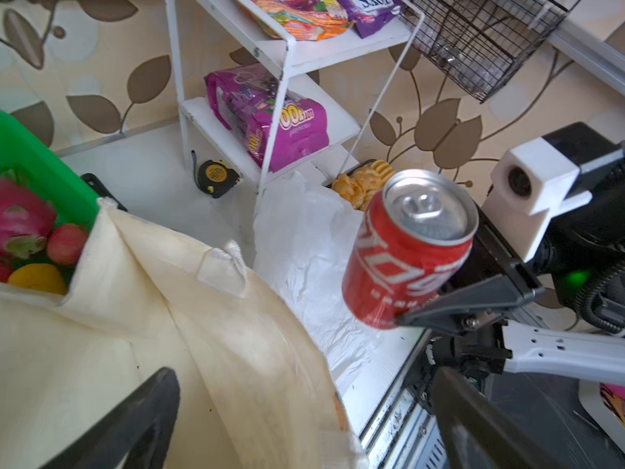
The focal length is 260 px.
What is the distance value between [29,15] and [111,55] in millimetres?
110

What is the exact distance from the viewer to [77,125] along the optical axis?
1.648 feet

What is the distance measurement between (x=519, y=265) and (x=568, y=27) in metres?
0.46

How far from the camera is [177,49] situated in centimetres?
36.5

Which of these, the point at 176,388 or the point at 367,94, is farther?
the point at 367,94

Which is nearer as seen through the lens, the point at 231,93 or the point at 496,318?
the point at 496,318

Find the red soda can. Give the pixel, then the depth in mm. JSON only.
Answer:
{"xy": [408, 251], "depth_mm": 147}

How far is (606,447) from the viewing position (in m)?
0.55

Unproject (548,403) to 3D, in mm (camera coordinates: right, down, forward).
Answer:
(498, 334, 561)

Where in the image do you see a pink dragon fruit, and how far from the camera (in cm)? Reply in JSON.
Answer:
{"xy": [5, 219], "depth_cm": 32.9}

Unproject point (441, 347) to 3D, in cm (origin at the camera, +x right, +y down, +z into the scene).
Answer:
(24.3, 19.9, 49.9)

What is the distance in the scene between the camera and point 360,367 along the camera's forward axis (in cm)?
44.2

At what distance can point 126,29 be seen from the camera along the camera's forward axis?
45.6cm

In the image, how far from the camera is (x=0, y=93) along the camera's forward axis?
0.40 m

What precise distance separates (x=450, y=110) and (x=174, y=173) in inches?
24.74

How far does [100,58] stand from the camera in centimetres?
45.7

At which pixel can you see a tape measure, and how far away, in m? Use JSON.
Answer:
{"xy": [214, 176], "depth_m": 0.530}

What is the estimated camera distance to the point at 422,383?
1.592 ft

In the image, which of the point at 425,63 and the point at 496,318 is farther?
the point at 425,63

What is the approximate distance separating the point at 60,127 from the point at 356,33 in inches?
21.88
